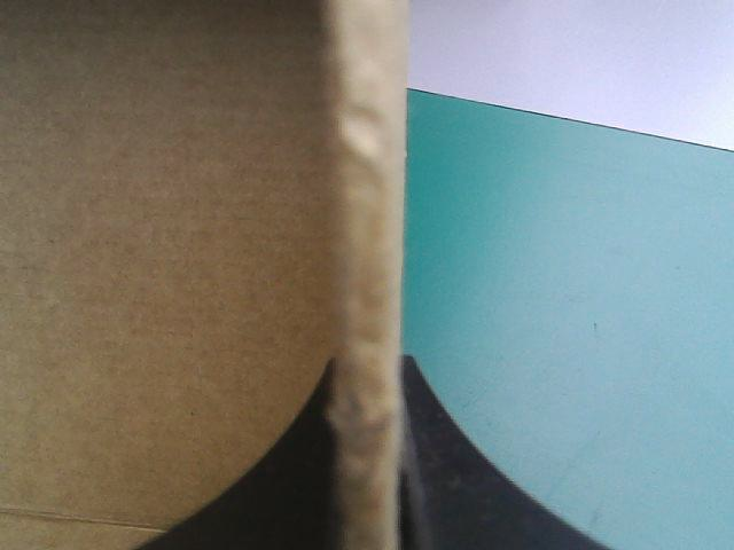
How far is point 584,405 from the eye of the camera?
438 mm

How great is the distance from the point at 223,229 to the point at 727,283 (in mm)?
440

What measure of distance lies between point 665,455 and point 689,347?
8.7 cm

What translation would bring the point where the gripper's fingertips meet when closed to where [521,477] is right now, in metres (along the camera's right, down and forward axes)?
(0.114, 0.138, 0.300)

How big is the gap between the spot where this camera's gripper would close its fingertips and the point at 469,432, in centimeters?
35.4

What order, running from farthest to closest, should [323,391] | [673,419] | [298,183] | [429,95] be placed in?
[429,95]
[673,419]
[298,183]
[323,391]

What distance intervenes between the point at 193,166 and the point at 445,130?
47.4 cm

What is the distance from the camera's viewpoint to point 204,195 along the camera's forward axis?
0.176 meters

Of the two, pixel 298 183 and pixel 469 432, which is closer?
pixel 298 183

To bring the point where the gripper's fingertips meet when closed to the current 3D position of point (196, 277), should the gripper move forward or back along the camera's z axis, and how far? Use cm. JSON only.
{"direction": "forward", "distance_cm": 5.7}

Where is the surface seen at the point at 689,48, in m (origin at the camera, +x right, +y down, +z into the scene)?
(0.335, -0.207, 0.591)

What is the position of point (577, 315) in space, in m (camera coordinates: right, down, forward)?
(0.177, 0.056, 0.475)

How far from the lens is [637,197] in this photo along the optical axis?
1.701 ft

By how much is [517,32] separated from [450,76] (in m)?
0.090

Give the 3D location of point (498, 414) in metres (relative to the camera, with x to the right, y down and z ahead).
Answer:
(0.105, 0.131, 0.449)

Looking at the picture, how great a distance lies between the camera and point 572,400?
0.441 meters

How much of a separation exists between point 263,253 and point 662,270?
411 millimetres

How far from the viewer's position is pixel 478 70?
2.097ft

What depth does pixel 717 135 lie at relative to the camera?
53.3cm

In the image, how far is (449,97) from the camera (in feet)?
2.093

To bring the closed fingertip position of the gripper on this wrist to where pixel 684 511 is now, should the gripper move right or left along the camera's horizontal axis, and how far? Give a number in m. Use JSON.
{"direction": "right", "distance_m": 0.215}

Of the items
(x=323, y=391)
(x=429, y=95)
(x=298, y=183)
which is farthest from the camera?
(x=429, y=95)

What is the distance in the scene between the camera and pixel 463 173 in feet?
1.900

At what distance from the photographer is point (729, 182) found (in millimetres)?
505

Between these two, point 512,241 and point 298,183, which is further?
point 512,241

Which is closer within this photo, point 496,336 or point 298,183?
point 298,183

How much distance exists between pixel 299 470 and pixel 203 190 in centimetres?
11.7
